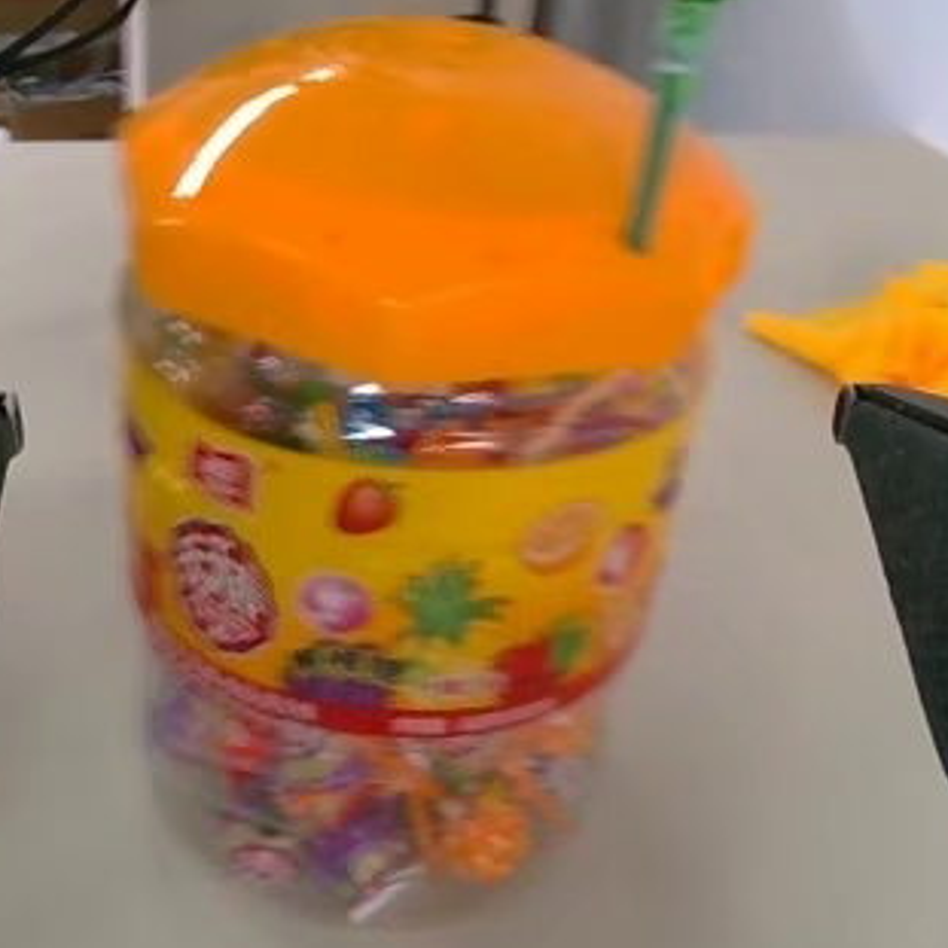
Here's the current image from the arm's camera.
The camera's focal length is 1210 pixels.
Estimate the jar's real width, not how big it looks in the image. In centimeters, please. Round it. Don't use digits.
twelve centimetres

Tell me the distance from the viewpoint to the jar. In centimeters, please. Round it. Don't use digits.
twenty-three centimetres

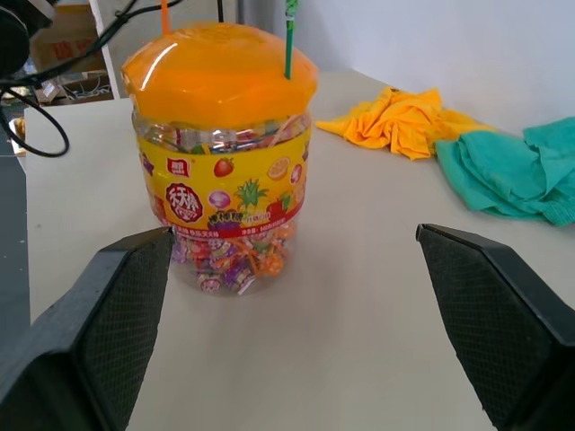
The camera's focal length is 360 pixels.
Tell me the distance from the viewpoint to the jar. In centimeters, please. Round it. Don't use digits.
twenty-three centimetres

